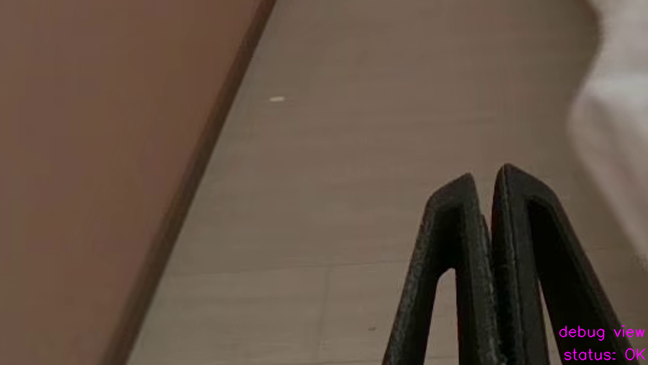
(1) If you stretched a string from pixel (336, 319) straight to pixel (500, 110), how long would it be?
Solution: ~63.1 cm
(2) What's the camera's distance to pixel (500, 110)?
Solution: It's roughly 155.1 cm from the lens.
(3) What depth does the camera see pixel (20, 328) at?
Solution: It's roughly 92.1 cm from the lens.
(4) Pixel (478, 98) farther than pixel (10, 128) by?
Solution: It's 65.5 cm deeper.
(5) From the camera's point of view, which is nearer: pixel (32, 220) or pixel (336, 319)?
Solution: Pretty sure it's pixel (32, 220).
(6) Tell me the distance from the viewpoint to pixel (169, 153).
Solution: 139.1 cm or so.
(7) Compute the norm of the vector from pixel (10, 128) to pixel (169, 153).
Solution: It comes to 45.4 cm.
